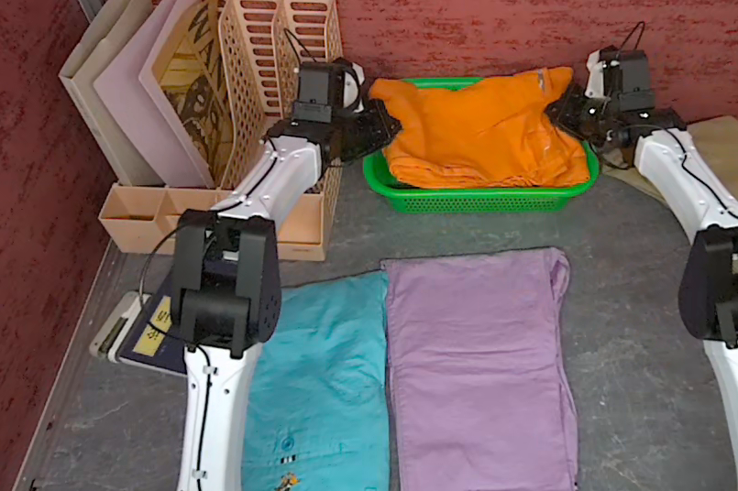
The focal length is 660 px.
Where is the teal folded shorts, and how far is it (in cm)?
(316, 462), 82.3 cm
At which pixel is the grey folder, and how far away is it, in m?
(79, 77), 0.865 m
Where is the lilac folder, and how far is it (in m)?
(166, 155), 0.975 m
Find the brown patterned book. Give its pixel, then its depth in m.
(189, 75), 0.998 m
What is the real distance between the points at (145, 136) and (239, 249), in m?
0.43
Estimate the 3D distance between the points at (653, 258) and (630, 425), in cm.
28.2
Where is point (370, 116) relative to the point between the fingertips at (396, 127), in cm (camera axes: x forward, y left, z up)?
-10.1, 3.0, 0.7
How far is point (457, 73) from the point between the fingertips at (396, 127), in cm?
18.2
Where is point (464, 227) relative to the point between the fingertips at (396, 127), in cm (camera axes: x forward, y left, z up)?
2.3, -11.0, -16.2
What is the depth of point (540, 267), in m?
1.02
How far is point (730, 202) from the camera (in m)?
0.72
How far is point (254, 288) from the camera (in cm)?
63.3
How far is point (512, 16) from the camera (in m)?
1.08
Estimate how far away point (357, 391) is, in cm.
88.5
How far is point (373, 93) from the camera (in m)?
1.11
